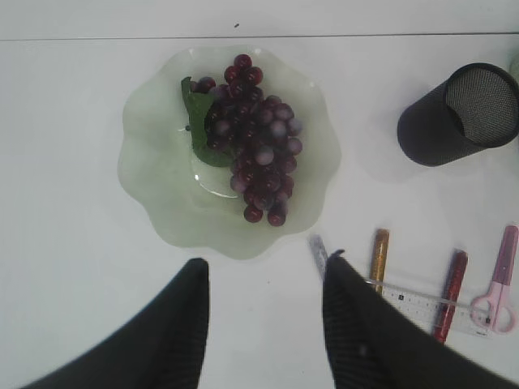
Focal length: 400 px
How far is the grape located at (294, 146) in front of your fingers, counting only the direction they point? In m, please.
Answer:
Approx. 0.278 m.
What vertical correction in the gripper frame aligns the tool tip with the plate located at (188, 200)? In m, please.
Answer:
For the arm to point straight at the plate located at (188, 200), its up/down shift in the gripper frame is 0.100 m down.
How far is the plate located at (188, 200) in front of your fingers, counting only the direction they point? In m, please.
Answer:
Approx. 0.290 m.
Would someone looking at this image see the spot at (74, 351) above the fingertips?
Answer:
No.
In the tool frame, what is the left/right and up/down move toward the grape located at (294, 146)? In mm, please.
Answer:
Move 31 mm to the right and 36 mm down.
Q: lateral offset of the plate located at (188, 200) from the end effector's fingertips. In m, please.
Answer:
From here, 0.080 m to the left.
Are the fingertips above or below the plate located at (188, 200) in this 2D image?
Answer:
The fingertips appear below the plate located at (188, 200) in the 2D image.
